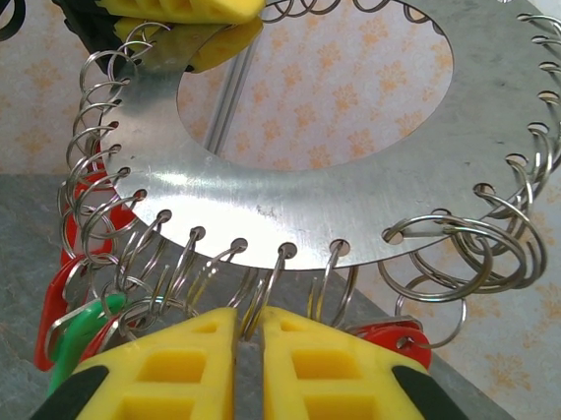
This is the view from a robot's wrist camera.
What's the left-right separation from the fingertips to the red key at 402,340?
1.4 inches to the right.

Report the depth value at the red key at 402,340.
About 3.6 inches.

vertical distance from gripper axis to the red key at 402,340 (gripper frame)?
I'd say 0.1 inches down.

